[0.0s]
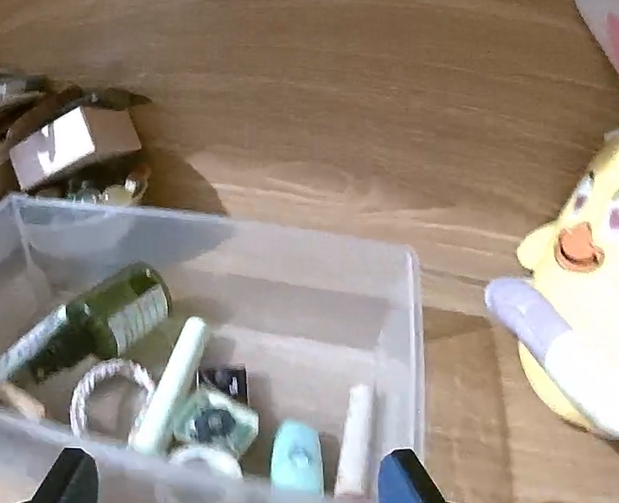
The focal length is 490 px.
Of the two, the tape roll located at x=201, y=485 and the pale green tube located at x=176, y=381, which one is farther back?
pale green tube
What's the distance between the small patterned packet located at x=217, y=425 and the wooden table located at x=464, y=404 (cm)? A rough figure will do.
15
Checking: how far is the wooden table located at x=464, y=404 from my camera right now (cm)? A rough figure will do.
27
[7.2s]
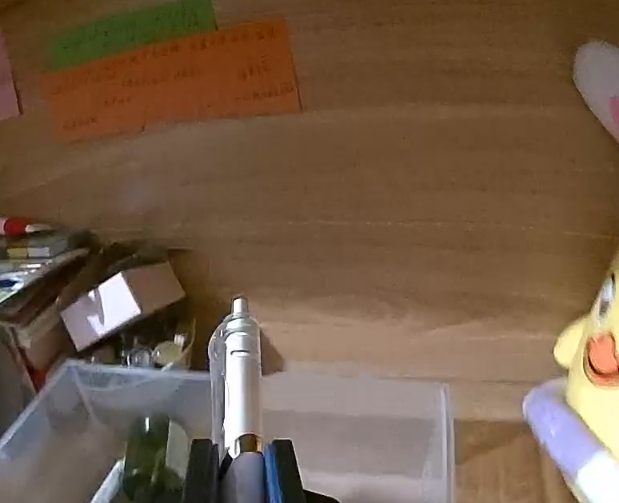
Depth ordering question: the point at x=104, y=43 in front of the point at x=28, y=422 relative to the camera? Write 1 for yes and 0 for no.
0
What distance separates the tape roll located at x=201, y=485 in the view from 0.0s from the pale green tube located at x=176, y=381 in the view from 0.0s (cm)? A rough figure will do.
11
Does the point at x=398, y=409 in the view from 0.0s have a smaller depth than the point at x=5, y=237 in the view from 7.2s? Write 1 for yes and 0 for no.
1
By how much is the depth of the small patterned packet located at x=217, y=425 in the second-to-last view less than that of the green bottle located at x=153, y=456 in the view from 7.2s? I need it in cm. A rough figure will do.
5
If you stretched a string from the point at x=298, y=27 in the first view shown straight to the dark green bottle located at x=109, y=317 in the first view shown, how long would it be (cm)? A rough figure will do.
22
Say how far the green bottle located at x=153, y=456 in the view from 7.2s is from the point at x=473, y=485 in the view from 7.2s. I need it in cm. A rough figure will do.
21
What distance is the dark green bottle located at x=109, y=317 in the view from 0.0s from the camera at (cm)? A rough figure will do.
25
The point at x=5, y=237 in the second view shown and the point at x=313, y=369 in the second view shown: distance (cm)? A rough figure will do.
31
